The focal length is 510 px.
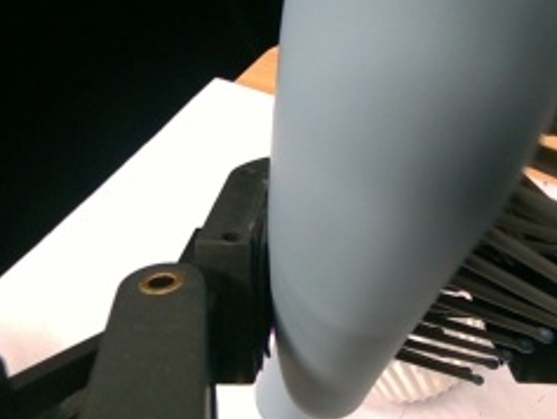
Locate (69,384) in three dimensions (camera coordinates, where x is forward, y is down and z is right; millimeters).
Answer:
(70, 23, -27)

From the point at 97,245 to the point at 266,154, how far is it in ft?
0.588

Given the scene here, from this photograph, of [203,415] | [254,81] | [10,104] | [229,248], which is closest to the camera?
[203,415]

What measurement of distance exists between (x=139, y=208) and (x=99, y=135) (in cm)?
75.4

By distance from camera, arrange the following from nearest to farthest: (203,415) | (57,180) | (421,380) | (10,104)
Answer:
1. (203,415)
2. (421,380)
3. (10,104)
4. (57,180)

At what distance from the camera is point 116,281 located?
1.508ft

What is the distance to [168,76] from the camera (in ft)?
4.178

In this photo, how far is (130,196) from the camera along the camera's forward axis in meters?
0.525

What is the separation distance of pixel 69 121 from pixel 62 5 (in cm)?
23.5

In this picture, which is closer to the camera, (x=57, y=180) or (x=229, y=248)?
(x=229, y=248)

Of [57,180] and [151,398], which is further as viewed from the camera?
[57,180]

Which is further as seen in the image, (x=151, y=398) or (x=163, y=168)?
(x=163, y=168)

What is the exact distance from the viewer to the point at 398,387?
28.3 centimetres

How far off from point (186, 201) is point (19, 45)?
2.415 feet

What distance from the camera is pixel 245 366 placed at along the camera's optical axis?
0.082 m

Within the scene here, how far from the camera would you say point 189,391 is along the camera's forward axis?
0.186ft

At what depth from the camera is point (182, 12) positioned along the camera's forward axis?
4.053 feet

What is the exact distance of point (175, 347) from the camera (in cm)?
6.3

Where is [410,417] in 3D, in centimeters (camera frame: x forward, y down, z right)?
(29.6, 12.1, 7.7)

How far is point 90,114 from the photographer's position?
116.2cm

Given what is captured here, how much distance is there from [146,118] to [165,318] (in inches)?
49.77

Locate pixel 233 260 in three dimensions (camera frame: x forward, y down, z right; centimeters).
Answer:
(8.0, 0.8, -0.7)

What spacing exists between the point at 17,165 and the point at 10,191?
0.055 m
